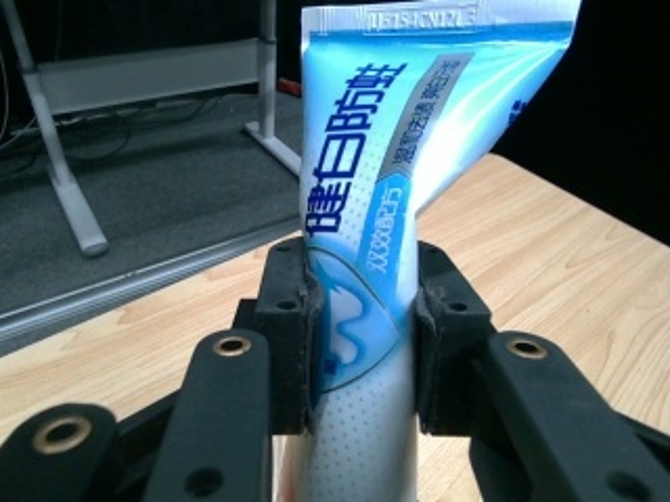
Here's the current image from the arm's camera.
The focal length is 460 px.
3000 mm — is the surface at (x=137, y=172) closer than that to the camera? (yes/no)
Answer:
yes
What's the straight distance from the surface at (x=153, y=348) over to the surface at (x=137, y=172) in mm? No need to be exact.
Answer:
roughly 1365 mm
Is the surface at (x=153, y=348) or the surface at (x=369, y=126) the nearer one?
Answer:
the surface at (x=369, y=126)
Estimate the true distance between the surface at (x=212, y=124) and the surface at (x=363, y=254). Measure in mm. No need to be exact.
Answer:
roughly 1865 mm
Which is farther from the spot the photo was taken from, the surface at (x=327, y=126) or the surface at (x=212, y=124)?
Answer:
the surface at (x=212, y=124)
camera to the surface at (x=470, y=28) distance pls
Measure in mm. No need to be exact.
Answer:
roughly 92 mm
